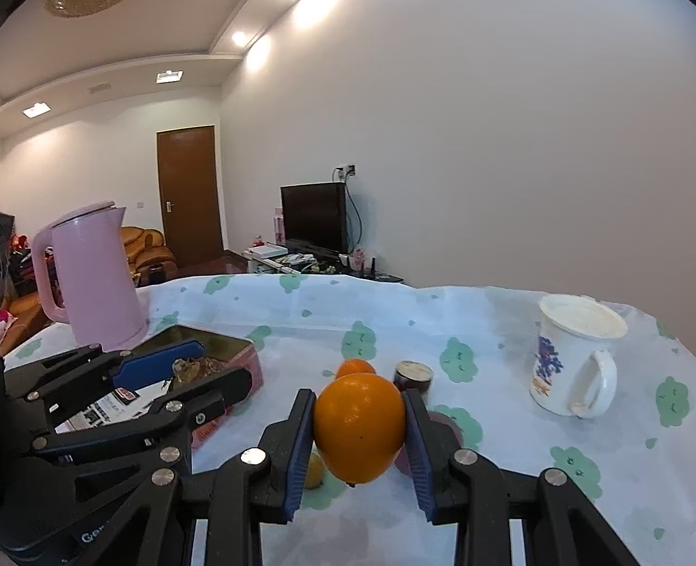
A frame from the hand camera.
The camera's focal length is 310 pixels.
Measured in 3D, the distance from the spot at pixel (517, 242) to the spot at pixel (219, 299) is 114.5 cm.
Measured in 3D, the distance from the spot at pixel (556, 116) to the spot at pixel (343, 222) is 129.7 cm.
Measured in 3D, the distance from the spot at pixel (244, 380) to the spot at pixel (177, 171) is 457.3 cm.
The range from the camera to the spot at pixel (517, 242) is 112.9 cm.
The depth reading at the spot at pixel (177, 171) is 367.7 cm.
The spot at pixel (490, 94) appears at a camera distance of 104.9 cm.
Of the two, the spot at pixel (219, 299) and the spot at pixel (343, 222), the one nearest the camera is the spot at pixel (219, 299).
